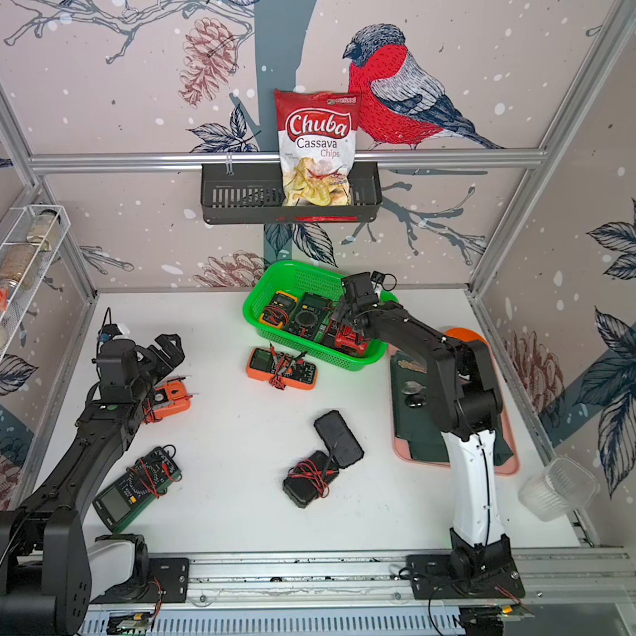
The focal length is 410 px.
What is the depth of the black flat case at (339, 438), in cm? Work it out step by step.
Endpoints: (325, 415), (353, 462)
Real size ≈ 11.4 cm
Size in pixels = √((353 - 325)² + (462 - 415)²) = 55 px
Depth = focal length · real size / size in pixels = 410 · 11.4 / 55 = 85.0 cm
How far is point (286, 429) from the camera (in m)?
0.95
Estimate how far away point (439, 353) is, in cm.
61.7
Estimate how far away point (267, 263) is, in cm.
122.6
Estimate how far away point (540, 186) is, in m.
0.98
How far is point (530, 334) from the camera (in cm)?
103.8
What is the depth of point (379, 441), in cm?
91.3
